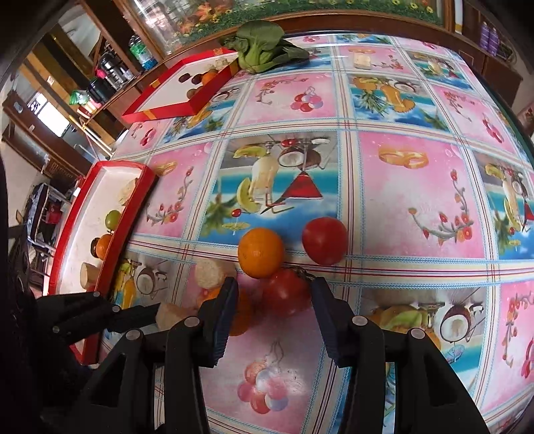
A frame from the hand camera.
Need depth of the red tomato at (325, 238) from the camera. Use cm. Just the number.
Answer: 12.7
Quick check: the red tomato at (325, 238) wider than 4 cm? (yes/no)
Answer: no
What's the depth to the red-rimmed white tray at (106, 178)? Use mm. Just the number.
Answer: 286
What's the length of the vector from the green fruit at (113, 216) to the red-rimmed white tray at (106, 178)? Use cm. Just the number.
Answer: 15.4
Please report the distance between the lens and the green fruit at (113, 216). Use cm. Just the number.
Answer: 21.0
